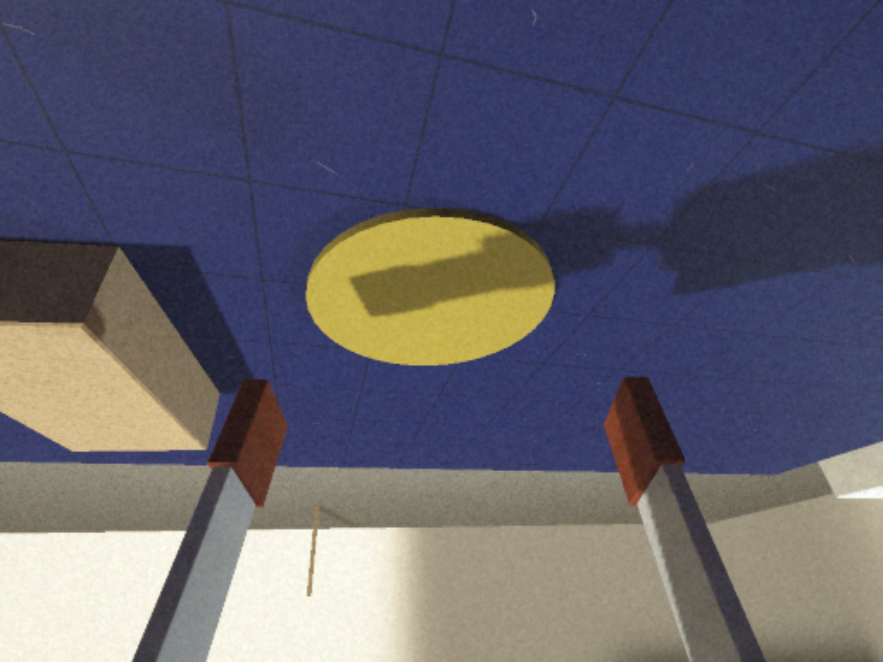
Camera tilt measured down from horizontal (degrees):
32
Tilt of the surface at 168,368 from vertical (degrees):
0
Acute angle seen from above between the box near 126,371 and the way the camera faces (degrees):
9
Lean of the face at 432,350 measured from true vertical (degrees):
90
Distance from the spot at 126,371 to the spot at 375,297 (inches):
3.4
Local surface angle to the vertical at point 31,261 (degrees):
0
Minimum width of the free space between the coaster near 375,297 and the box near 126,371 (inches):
2.2
